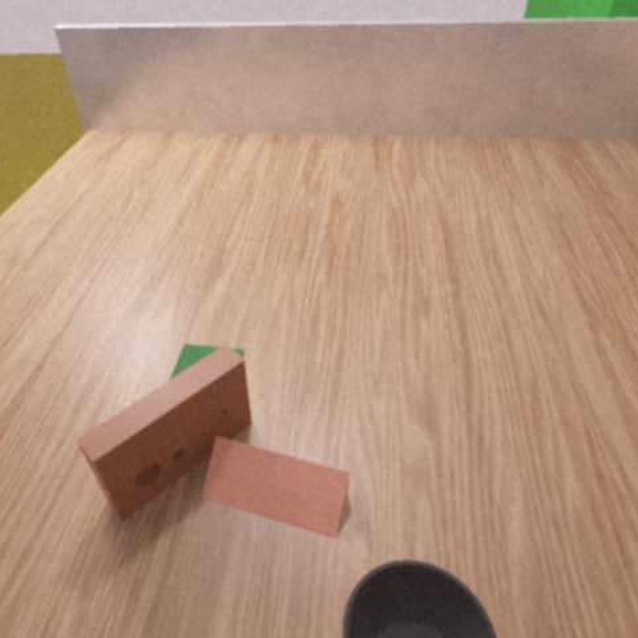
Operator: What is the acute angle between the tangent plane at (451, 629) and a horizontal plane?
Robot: 46 degrees.
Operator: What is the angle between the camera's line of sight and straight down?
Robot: 48 degrees.
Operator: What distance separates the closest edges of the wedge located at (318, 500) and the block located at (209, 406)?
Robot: 7 mm.
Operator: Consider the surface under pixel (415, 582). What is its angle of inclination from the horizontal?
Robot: 64 degrees.
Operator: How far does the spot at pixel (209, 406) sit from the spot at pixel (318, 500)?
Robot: 114 mm.
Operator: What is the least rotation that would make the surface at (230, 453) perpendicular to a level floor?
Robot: 54 degrees.
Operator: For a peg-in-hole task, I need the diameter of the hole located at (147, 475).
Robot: 24 mm.
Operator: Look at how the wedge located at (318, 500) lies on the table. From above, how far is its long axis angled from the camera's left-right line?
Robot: 16 degrees.
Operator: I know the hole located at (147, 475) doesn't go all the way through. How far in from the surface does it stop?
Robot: 7 mm.
